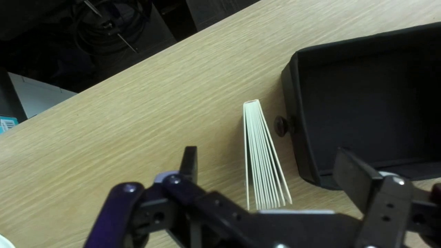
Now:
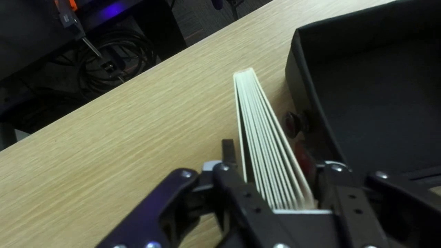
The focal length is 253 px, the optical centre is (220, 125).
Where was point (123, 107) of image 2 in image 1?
[137, 89]
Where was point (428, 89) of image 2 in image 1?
[391, 99]
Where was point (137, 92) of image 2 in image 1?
[149, 75]
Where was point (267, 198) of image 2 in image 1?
[261, 200]
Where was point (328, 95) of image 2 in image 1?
[314, 97]
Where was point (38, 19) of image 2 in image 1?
out of view
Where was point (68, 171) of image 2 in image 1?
[93, 142]
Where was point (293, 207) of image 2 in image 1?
[277, 206]
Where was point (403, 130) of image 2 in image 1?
[364, 132]
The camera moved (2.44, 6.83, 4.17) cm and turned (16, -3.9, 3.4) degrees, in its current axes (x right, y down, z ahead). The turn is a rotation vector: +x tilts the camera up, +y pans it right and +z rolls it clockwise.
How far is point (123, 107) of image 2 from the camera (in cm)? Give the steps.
Same point in image 1: (137, 89)
Lens distortion: small
Corrected for the turn = (137, 89) rotated by (-16, 3.9, -3.4) degrees = (156, 165)
Shift in y = 165 − 107 = 58 px
Pixels from centre = 165 − 125 = 40 px
Depth = (focal length × move down − pixels from centre × move ahead) ÷ shift = (253 × 6.83 − 40 × 4.17) ÷ 58 = (1727.99 − 166.8) ÷ 58 = 1561.19 ÷ 58 = 26.9 cm
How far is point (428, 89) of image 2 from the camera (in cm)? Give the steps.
Same point in image 1: (391, 99)
Lens distortion: small
Corrected for the turn = (391, 99) rotated by (-16, 3.9, -3.4) degrees = (418, 159)
Shift in y = 159 − 89 = 70 px
Pixels from centre = 159 − 125 = 34 px
Depth = (focal length × move down − pixels from centre × move ahead) ÷ shift = (253 × 6.83 − 34 × 4.17) ÷ 70 = (1727.99 − 141.78) ÷ 70 = 1586.21 ÷ 70 = 22.7 cm
